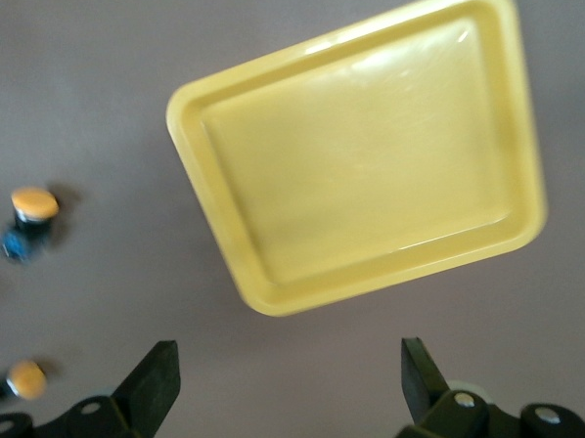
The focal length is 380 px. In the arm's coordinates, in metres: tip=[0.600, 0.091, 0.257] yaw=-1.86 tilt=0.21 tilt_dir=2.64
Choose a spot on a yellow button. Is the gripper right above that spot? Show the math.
Yellow button: at (35, 203)
Going straight down, the gripper lands at: (313, 186)
Error right in the image ≈ -0.288 m
Error up in the image ≈ -0.007 m
Image right, in the arm's axes = (cos(yaw), sin(yaw)) = (cos(-1.86), sin(-1.86)) = (-0.285, -0.958)
Image up, in the arm's axes = (-sin(yaw), cos(yaw)) = (0.958, -0.285)
Move = error right · image right + error up · image up = -0.288 · (-0.285, -0.958) + (-0.007) · (0.958, -0.285) = (0.075, 0.278) m
Target = tip + move = (0.600, 0.091) + (0.075, 0.278) = (0.675, 0.369) m
Distance to move = √(0.075² + 0.278²) = 0.288 m
Lined up (within 0.02 m)? 0.288 ≥ 0.02, so no
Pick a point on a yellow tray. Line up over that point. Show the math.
Yellow tray: at (362, 159)
Going straight down, the gripper lands at: (313, 186)
Error right in the image ≈ 0.052 m
Error up in the image ≈ 0.030 m
Image right, in the arm's axes = (cos(yaw), sin(yaw)) = (cos(-1.86), sin(-1.86)) = (-0.285, -0.958)
Image up, in the arm's axes = (-sin(yaw), cos(yaw)) = (0.958, -0.285)
Move = error right · image right + error up · image up = 0.052 · (-0.285, -0.958) + 0.030 · (0.958, -0.285) = (0.014, -0.058) m
Target = tip + move = (0.600, 0.091) + (0.014, -0.058) = (0.614, 0.033) m
Distance to move = √(0.014² + (-0.058)²) = 0.060 m
Already lined up (within 0.02 m)? 0.060 ≥ 0.02, so no
